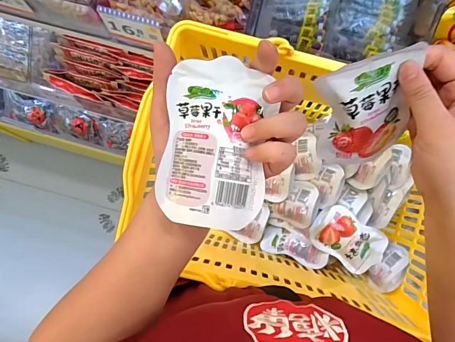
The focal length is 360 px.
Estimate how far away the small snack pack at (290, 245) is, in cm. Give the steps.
Edges: (263, 235), (328, 261)
Physical span ≈ 12.1 cm
Span in pixels = √((328 − 263)² + (261 − 235)²) = 70 px
Distance = focal length × physical span ÷ span in pixels = 360 × 12.1 ÷ 70 = 62.2 cm
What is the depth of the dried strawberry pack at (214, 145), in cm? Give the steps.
Edges: (230, 55), (202, 227)
Physical span ≈ 13.2 cm
Span in pixels = √((230 − 202)² + (227 − 55)²) = 174 px
Distance = focal length × physical span ÷ span in pixels = 360 × 13.2 ÷ 174 = 27.3 cm
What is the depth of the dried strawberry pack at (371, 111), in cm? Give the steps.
Edges: (427, 43), (325, 161)
Physical span ≈ 13.3 cm
Span in pixels = √((427 − 325)² + (161 − 43)²) = 156 px
Distance = focal length × physical span ÷ span in pixels = 360 × 13.3 ÷ 156 = 30.7 cm
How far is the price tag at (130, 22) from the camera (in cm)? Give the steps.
Edges: (100, 17), (161, 34)
Physical span ≈ 9.2 cm
Span in pixels = √((161 − 100)² + (34 − 17)²) = 63 px
Distance = focal length × physical span ÷ span in pixels = 360 × 9.2 ÷ 63 = 52.6 cm
